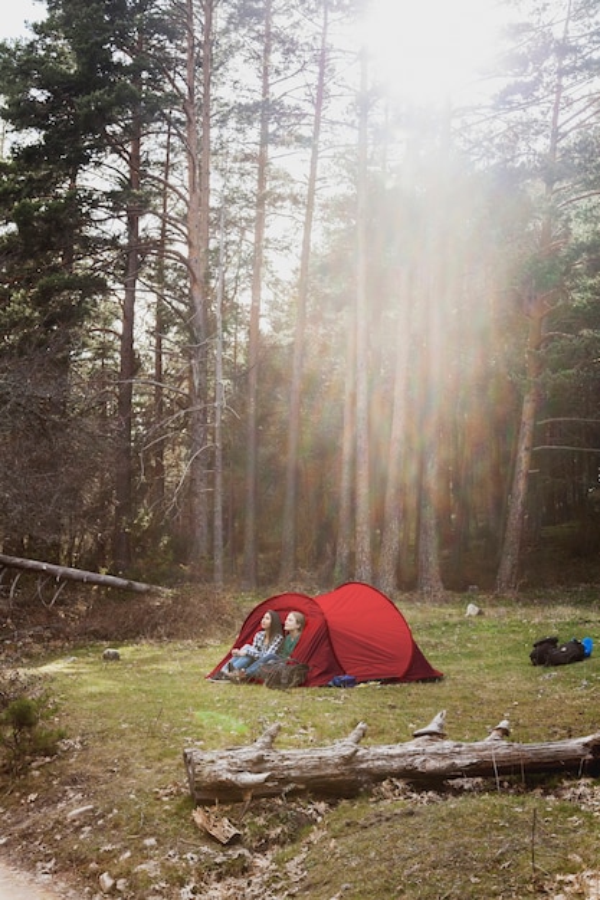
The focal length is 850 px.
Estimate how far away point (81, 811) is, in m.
7.176
